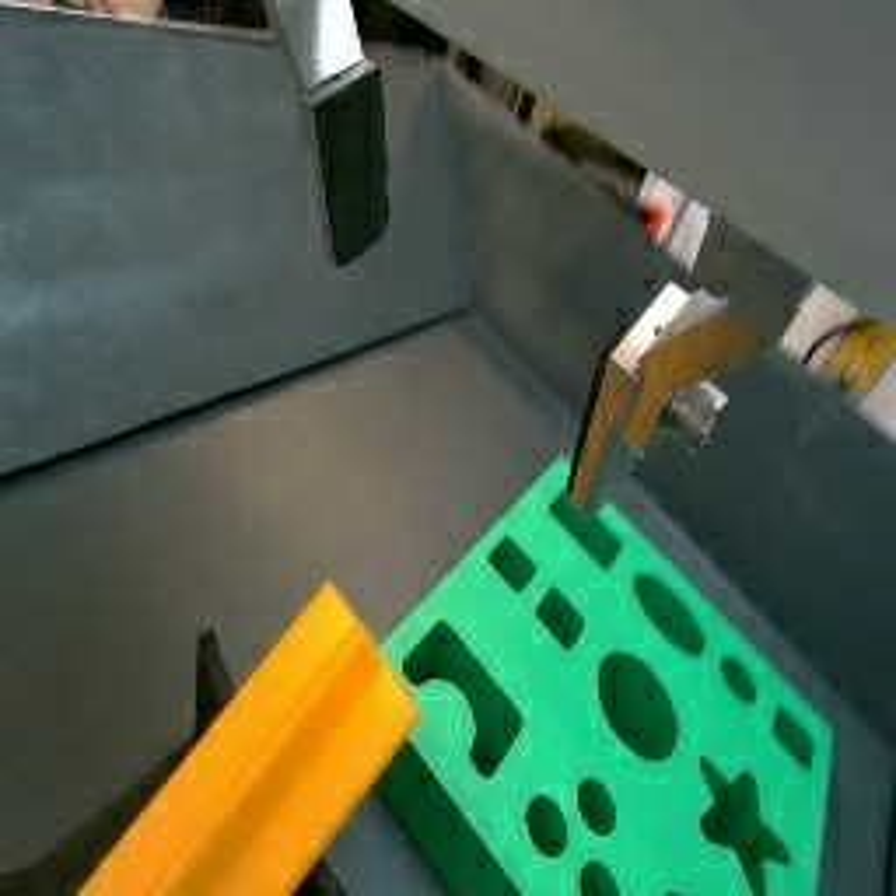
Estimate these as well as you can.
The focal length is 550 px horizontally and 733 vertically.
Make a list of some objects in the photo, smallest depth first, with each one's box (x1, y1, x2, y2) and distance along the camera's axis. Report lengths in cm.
1. orange plastic block: [80, 584, 416, 896], 18.7 cm
2. green shape sorter block: [382, 458, 833, 896], 30.3 cm

